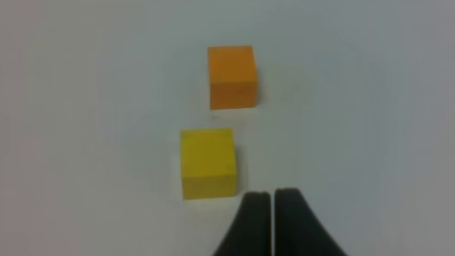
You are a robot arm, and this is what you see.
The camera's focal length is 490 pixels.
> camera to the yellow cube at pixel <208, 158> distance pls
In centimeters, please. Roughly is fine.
36 cm
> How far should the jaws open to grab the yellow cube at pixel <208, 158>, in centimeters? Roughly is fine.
4 cm
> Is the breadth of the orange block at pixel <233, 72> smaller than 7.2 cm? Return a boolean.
true
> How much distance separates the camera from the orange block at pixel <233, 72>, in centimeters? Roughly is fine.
41 cm
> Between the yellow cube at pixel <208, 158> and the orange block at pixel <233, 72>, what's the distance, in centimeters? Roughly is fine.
9 cm
